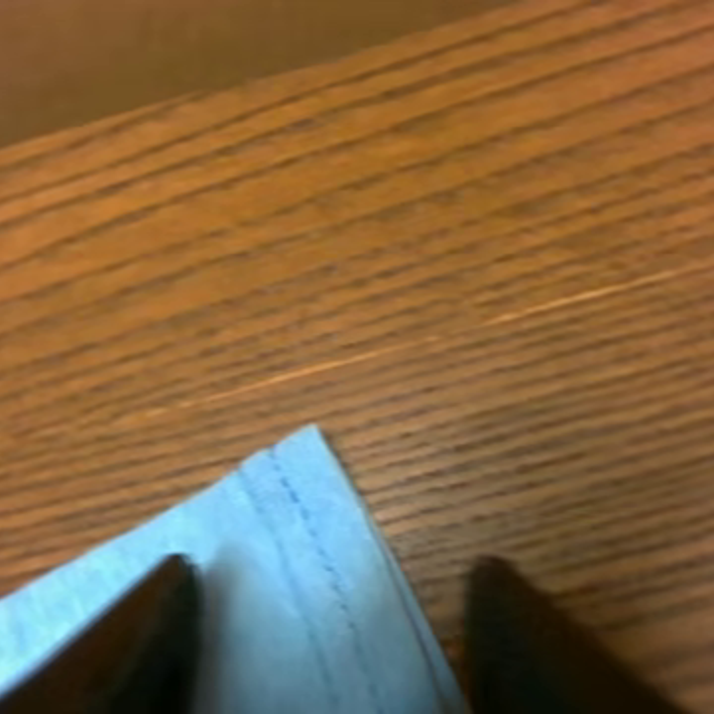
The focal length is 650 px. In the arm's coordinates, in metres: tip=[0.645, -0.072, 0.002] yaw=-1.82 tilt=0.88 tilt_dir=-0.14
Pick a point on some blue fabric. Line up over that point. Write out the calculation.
Blue fabric: pixel (322, 645)
Where the gripper would land: (337, 595)
Gap right in the image ~ -0.002 m
Gap up in the image ~ -0.007 m
Image right, in the arm's axes = (cos(yaw), sin(yaw)) = (cos(-1.82), sin(-1.82)) = (-0.247, -0.969)
Image up, in the arm's axes = (-sin(yaw), cos(yaw)) = (0.969, -0.247)
Move = gap right * image right + gap up * image up = -0.002 * (-0.247, -0.969) + (-0.007) * (0.969, -0.247) = (-0.006, 0.004) m
Goal = tip + move = (0.645, -0.072) + (-0.006, 0.004) = (0.639, -0.068) m
Length of the move = sqrt((-0.006)**2 + 0.004**2) = 0.007 m
Lined up before moving (within 0.02 m)? 0.007 < 0.02, so yes
